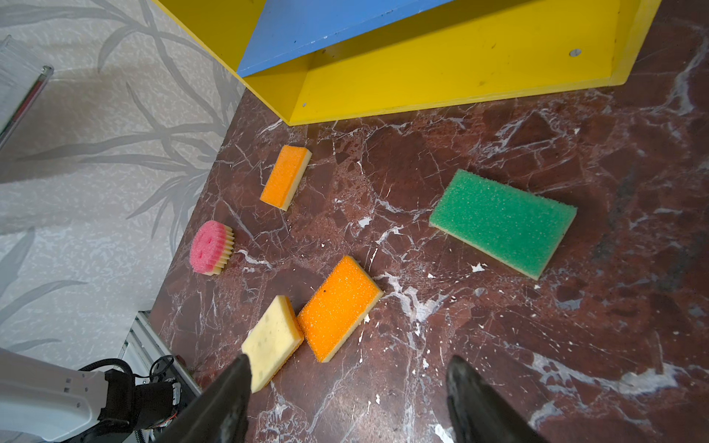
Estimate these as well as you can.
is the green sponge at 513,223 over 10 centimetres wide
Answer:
No
